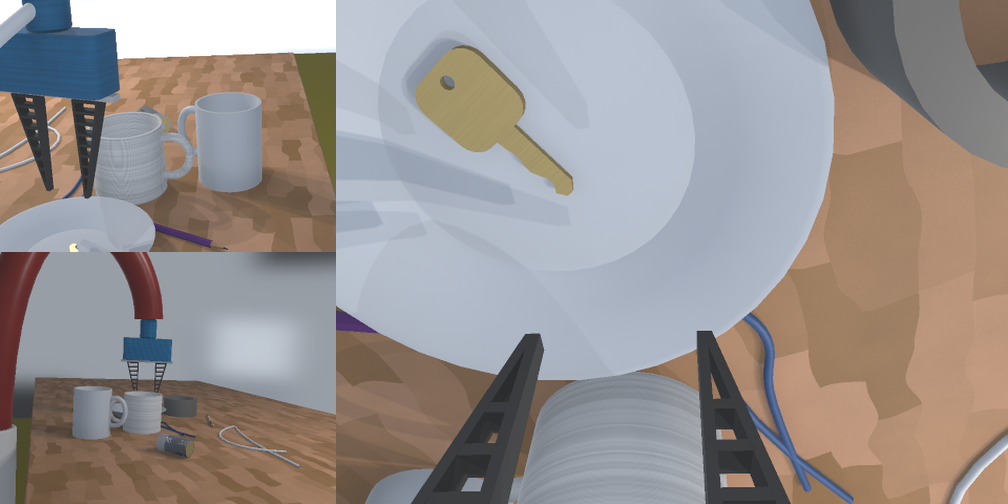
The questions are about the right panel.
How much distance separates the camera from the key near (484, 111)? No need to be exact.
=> 15 centimetres
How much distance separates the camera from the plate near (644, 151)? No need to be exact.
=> 16 centimetres
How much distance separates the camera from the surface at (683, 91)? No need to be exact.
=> 15 centimetres
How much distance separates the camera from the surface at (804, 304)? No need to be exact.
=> 20 centimetres
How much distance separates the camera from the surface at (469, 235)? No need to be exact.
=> 17 centimetres
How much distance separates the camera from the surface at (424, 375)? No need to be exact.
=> 22 centimetres
